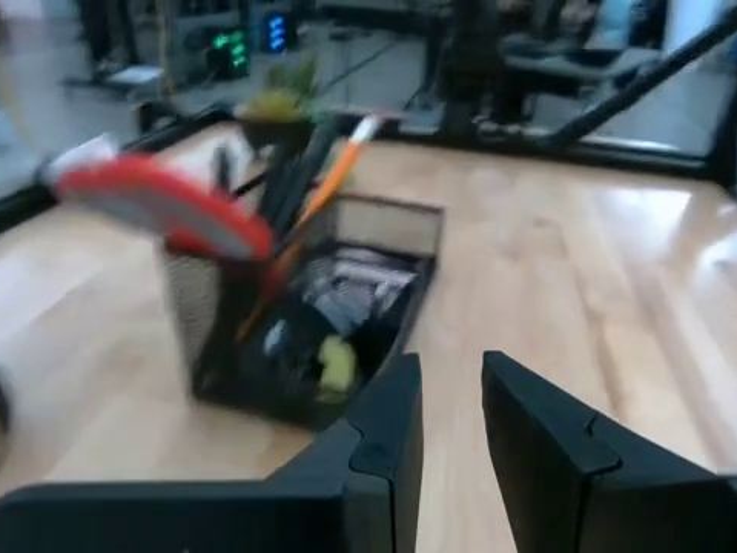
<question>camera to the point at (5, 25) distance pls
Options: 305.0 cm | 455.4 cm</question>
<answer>455.4 cm</answer>
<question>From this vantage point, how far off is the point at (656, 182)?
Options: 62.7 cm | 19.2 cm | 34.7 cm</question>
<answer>62.7 cm</answer>
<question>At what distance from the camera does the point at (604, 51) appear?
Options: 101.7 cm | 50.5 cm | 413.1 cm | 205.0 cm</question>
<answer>101.7 cm</answer>
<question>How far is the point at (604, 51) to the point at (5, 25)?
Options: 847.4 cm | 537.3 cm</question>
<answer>537.3 cm</answer>
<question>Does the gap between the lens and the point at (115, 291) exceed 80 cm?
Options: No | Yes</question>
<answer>No</answer>
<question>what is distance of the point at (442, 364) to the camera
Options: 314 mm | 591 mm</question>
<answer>314 mm</answer>
